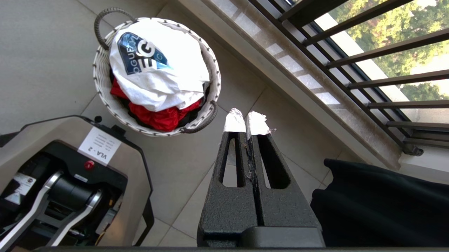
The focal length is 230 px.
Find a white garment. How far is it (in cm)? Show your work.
Pixel: (161, 86)
Edges: (116, 79), (200, 51)
Size in pixels = sqrt((200 - 116)**2 + (79 - 51)**2) = 89 px
Physical size ~ 28.6 cm
Depth = focal length * physical size / size in pixels = 230 * 28.6 / 89 = 73.9 cm
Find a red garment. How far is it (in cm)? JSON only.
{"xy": [162, 120], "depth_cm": 76.3}
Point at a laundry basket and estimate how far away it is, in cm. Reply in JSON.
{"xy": [102, 67], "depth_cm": 76.7}
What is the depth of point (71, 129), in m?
0.808
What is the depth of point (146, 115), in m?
0.770
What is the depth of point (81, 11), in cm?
110.5
